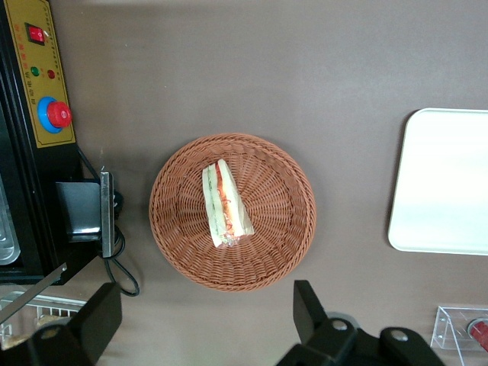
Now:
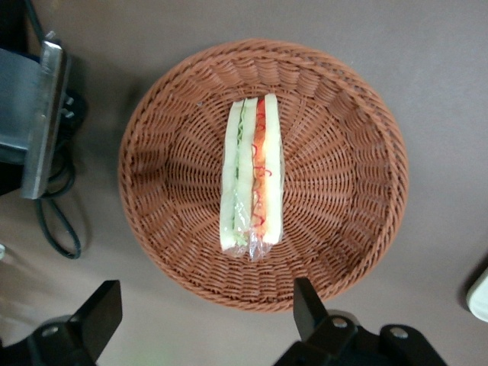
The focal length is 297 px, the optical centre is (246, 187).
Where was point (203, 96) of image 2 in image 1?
[186, 171]
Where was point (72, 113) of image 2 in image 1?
[117, 203]
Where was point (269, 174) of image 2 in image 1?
[229, 201]
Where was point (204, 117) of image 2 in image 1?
[190, 182]
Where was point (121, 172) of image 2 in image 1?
[153, 227]
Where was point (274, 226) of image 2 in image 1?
[238, 227]
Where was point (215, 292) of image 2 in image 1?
[228, 284]
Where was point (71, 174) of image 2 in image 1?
[122, 240]
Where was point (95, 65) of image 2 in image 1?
[122, 173]
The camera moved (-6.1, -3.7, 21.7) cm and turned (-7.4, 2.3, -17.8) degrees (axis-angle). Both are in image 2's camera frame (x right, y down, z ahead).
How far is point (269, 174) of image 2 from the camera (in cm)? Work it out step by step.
Same point in image 1: (229, 201)
Lens distortion: small
Without the rotation = (229, 201) rotated by (7.4, -2.3, 17.8) degrees = (220, 155)
Disparity in x = 220 - 269 = -49 px
Pixels from centre = 220 - 246 = -26 px
Depth = (focal length * move right - pixels from centre * move ahead) / disparity = (297 * (-6.1) - (-26) * 21.7) / (-49) = (-1811.7 - (-564.2)) / (-49) = -1247.5 / (-49) = 25.5 cm
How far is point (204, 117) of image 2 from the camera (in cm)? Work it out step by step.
Same point in image 1: (190, 182)
Lens distortion: small
Without the rotation = (190, 182) rotated by (7.4, -2.3, 17.8) degrees = (187, 125)
Disparity in x = 187 - 204 = -17 px
Pixels from centre = 187 - 246 = -59 px
Depth = (focal length * move right - pixels from centre * move ahead) / disparity = (297 * (-6.1) - (-59) * 21.7) / (-17) = (-1811.7 - (-1280.3)) / (-17) = -531.4 / (-17) = 31.3 cm
